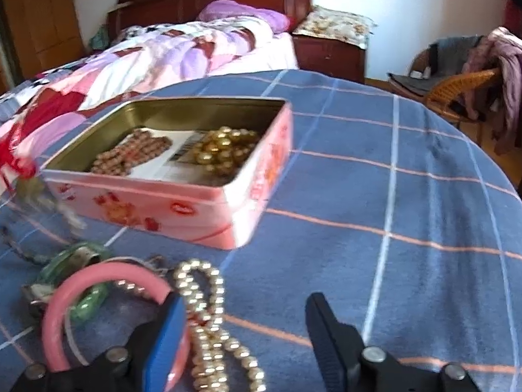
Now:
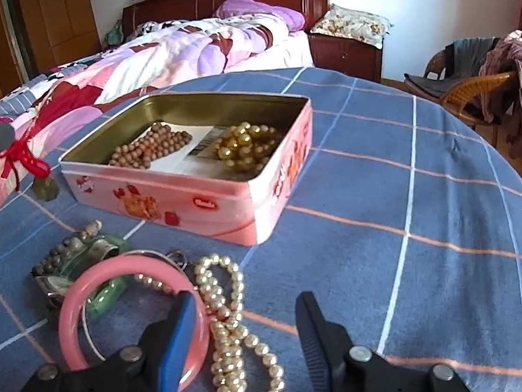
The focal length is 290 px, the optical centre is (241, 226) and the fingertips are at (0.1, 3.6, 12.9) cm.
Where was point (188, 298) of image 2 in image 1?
[177, 299]
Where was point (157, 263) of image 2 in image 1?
[137, 269]
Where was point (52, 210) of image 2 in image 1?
[36, 218]
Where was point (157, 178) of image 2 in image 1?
[136, 185]
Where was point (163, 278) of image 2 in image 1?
[143, 284]
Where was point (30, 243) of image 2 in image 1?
[15, 252]
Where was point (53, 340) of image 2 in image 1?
[38, 347]
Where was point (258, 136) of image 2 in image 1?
[238, 140]
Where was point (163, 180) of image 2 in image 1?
[142, 187]
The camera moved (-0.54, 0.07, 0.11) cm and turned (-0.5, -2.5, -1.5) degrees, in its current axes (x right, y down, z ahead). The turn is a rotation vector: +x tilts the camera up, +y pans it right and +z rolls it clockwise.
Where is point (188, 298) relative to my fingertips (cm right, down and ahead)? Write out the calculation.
Same point in image 1: (177, 299)
Lens distortion: too large to triangulate
Estimated depth ≈ 10.6 cm
Right of the camera = (x − centre x) × depth ÷ focal length = (188 − 241) × 10.6 ÷ 290 = -1.9 cm
Down from the camera = (y − centre y) × depth ÷ focal length = (298 − 226) × 10.6 ÷ 290 = 2.6 cm
From the fingertips = (right, down, depth) − fingertips = (-1.9, 2.6, 10.6) − (0.1, 3.6, 12.9) = (-2.0, -1.0, -2.3) cm
Between the fingers? maybe
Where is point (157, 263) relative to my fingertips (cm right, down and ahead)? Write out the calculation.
Same point in image 1: (137, 269)
Lens distortion: small
Without the rotation = (137, 269) rotated by (0.5, 2.5, 1.5) degrees = (150, 263)
Parallax in x = 150 − 157 = -7 px, too small to triangulate
Estimated depth ≈ 14.3 cm
Right of the camera ≈ -4.3 cm
Down from the camera ≈ 1.9 cm
From the fingertips = (right, down, depth) − fingertips = (-4.3, 1.9, 14.3) − (0.1, 3.6, 12.9) = (-4.4, -1.7, 1.4) cm
Between the fingers? no
